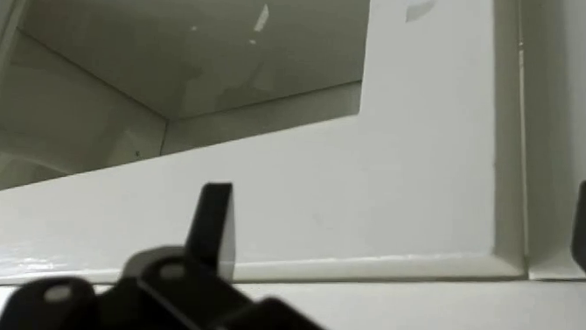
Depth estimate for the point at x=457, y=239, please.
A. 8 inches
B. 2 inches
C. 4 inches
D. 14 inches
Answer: A. 8 inches
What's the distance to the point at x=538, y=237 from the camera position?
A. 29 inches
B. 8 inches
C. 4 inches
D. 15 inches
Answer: B. 8 inches
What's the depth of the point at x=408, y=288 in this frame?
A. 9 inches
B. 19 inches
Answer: A. 9 inches
